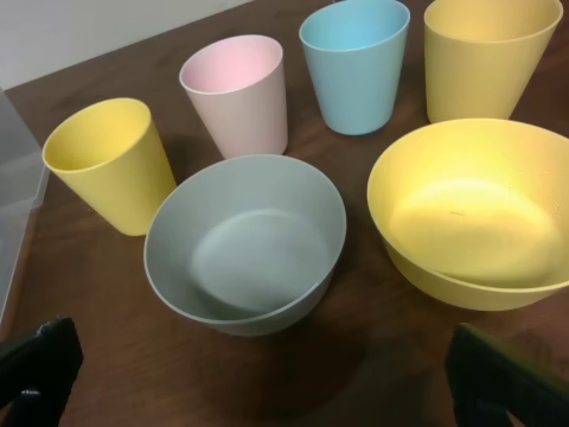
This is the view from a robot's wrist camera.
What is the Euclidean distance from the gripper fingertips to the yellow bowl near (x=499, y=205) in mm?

218 mm.

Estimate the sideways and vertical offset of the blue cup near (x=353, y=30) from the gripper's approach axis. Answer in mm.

Right by 74 mm, up by 76 mm.

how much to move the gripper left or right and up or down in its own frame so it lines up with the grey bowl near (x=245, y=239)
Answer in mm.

Left by 9 mm, down by 60 mm.

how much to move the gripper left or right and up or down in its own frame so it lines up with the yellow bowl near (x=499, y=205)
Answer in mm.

Right by 153 mm, down by 26 mm.

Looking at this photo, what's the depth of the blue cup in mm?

300 mm.

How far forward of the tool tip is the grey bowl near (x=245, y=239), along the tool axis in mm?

169 mm.

